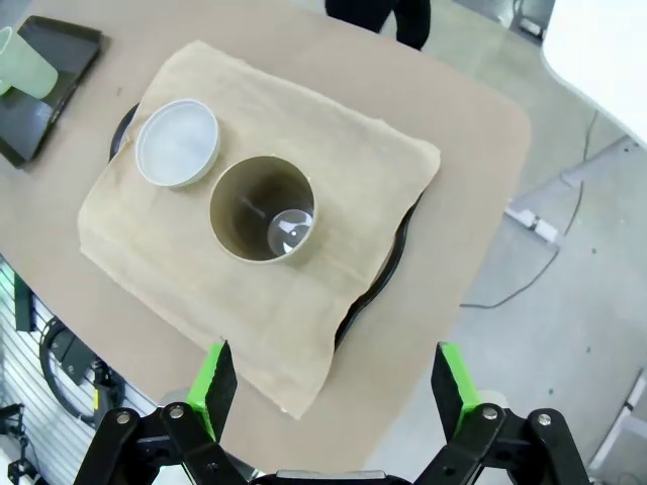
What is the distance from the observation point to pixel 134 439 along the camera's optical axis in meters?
0.080

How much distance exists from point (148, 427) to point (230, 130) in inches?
16.65

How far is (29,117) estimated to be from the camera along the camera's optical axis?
0.498 meters

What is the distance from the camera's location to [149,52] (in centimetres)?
48.9

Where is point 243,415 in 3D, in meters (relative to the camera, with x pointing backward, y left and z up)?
(-0.420, 0.107, -0.207)

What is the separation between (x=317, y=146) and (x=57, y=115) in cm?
47.7

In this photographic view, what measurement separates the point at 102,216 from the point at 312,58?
14.38 inches

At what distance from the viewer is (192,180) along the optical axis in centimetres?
41.2

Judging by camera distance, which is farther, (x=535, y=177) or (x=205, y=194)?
(x=535, y=177)

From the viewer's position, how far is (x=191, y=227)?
1.443 ft

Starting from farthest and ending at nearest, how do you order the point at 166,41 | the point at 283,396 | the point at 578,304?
the point at 578,304
the point at 166,41
the point at 283,396

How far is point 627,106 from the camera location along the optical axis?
43.4cm

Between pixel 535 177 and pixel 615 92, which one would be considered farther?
pixel 535 177

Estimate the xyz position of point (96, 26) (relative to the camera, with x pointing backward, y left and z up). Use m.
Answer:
(-0.512, 0.449, 0.435)

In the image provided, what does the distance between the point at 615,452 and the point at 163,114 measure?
2042 millimetres

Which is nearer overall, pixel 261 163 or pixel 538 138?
pixel 261 163

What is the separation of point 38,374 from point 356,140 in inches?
31.56

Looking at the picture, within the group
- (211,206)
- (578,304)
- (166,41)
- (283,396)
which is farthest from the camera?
(578,304)

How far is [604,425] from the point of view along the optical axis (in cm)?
117.8

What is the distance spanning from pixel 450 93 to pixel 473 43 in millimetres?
1269

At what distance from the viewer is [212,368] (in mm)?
116

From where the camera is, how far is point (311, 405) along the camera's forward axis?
1.363 ft

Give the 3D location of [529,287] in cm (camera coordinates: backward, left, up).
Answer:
(-127.1, -77.8, -14.1)
